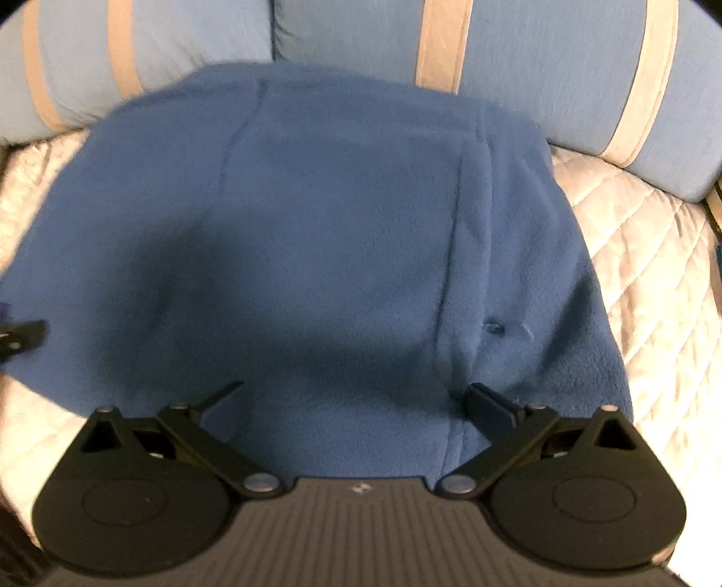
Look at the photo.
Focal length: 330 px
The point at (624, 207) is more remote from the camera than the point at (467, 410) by 5 inches.
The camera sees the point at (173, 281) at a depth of 7 inches.
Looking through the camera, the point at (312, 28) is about 10 inches away.
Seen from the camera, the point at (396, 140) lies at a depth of 8 inches.
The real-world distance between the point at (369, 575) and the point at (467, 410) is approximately 4 inches.
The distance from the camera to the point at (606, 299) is 9 inches.
